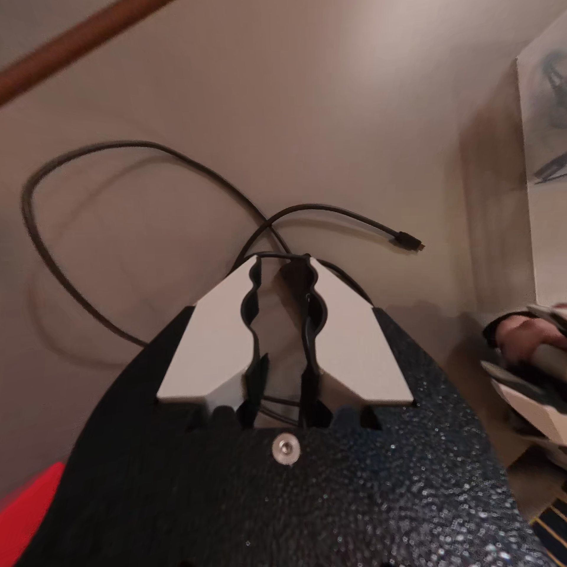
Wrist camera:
Prompt: What's the camera's distance to the spot at (x=137, y=125) in inches?
Response: 7.9 in

Prompt: Determine the distance from the spot at (x=137, y=125) to the spot at (x=280, y=83). Report lengths in inches.
Response: 5.1 in

Prompt: what is distance of the spot at (x=142, y=288) to the camera
Report lengths in inches.
Response: 8.2 in

Prompt: Is the spot at (x=84, y=560) nearer to the point the photo was taken from than the spot at (x=492, y=72)?
Response: yes

Prompt: What depth does the camera see the spot at (x=419, y=97) at in inches?
Response: 9.3 in

